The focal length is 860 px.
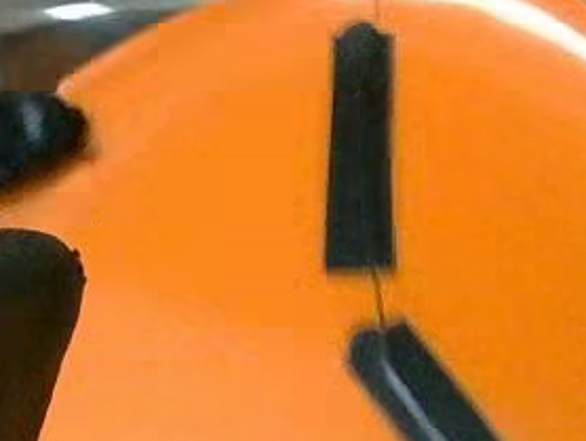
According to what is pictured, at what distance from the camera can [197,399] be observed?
0.194m

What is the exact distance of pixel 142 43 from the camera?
245 millimetres

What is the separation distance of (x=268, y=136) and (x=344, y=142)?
0.073 ft

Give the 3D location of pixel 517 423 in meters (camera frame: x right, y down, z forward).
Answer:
(0.043, 0.039, 0.166)

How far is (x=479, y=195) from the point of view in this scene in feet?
0.659

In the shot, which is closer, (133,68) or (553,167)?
(553,167)

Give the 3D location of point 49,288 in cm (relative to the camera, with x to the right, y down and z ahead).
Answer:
(-2.7, 0.7, 9.4)

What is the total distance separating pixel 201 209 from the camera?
0.732 ft

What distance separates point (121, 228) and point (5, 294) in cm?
14.5

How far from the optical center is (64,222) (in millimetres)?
234

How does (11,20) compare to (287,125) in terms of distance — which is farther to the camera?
(11,20)

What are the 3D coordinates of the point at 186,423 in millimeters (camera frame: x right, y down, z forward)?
(-24, 45, 192)

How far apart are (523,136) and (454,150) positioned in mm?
17

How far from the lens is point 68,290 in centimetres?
10.1

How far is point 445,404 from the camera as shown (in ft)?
0.568

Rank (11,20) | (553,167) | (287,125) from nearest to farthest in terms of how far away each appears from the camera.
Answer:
(553,167) → (287,125) → (11,20)

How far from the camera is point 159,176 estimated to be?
23.3 centimetres

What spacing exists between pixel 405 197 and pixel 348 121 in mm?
28

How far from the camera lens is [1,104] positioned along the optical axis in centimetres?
23.3

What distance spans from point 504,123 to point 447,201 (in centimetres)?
2.5

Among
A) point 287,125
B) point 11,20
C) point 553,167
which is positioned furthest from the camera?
point 11,20

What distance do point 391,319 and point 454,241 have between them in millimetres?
24
